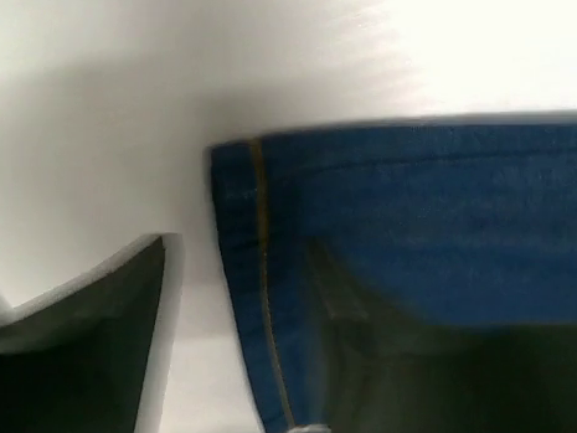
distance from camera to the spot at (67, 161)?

About 14.1cm.

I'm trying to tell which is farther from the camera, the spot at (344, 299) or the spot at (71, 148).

The spot at (71, 148).

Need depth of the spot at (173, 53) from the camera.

About 12.3cm.

